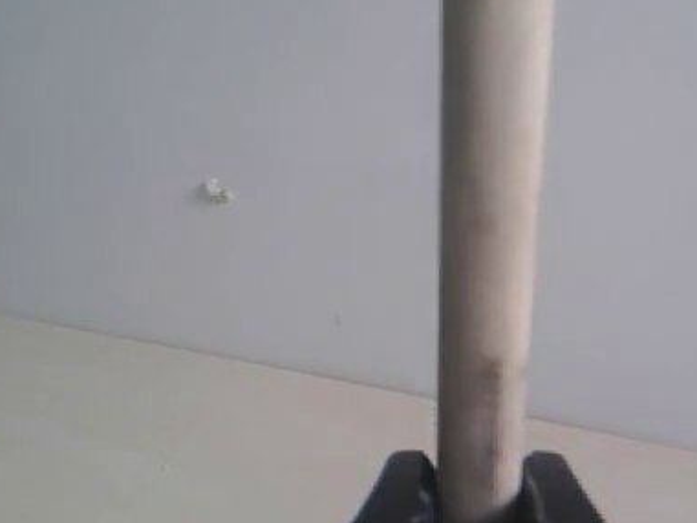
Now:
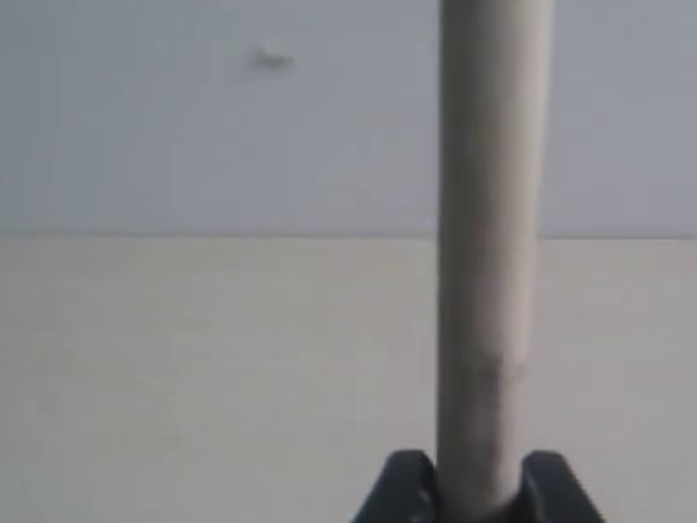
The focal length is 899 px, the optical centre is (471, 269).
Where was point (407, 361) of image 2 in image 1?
[208, 487]
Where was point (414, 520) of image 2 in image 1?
on the gripper
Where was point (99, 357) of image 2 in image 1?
out of view
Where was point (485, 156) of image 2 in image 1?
moved
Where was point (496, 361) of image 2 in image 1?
moved
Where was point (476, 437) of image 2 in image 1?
moved
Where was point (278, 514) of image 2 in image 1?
out of view
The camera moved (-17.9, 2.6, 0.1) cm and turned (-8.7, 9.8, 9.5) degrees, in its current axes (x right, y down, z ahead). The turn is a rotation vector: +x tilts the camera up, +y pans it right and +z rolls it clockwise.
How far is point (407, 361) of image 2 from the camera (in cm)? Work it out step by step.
In image 1: (208, 487)
Lens distortion: small
With the camera's turn undone = (208, 487) rotated by (8.7, -9.8, -9.5) degrees = (73, 410)
Parallax in x = 73 - 407 = -334 px
Pixels from centre = 73 - 471 = -398 px
Depth = (focal length * move right - pixels from centre * move ahead) / parallax = (899 * (-17.9) - (-398) * 0.1) / (-334) = (-16092.1 - (-39.8)) / (-334) = -16052.3 / (-334) = 48.1 cm
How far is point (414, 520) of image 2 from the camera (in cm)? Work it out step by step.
In image 1: it moves with the camera, so can't triangulate
Depth ~ 9.6 cm
